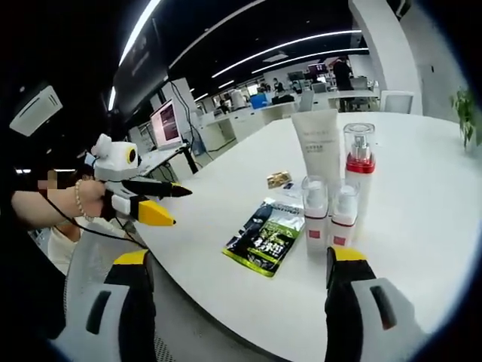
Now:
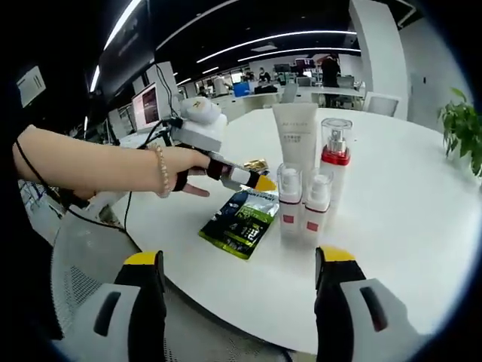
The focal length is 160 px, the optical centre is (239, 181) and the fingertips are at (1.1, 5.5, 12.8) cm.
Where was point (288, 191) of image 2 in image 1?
[314, 206]
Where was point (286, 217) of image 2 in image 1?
[312, 232]
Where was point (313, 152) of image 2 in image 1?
[337, 162]
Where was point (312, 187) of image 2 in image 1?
[338, 199]
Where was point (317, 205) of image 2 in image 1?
[344, 218]
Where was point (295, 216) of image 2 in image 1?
[321, 230]
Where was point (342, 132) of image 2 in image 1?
[365, 137]
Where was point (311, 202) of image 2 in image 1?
[338, 216]
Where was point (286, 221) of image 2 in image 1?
[312, 236]
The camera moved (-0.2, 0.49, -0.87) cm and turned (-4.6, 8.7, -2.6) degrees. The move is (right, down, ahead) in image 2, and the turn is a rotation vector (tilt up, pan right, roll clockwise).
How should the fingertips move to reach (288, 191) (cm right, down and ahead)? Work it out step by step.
Match in image 1: (314, 206)
Lens distortion: small
Without the rotation = (314, 206) rotated by (4.6, -8.7, 2.6) degrees = (285, 195)
Shift in y = 195 - 191 = 4 px, too small to triangulate
Depth by eye: about 18.3 cm
Right of the camera: about 5.9 cm
Down from the camera: about 1.2 cm
From the fingertips = (right, down, depth) - fingertips = (5.9, 1.2, 18.3) - (1.1, 5.5, 12.8) = (4.8, -4.3, 5.5) cm
Between the fingers? no
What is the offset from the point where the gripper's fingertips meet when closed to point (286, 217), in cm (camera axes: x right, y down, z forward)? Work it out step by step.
Match in image 1: (312, 232)
Lens distortion: too large to triangulate
Depth by eye: about 20.5 cm
Right of the camera: about 6.4 cm
Down from the camera: about 4.9 cm
From the fingertips = (right, down, depth) - fingertips = (6.4, 4.9, 20.5) - (1.1, 5.5, 12.8) = (5.3, -0.6, 7.7) cm
Between the fingers? no
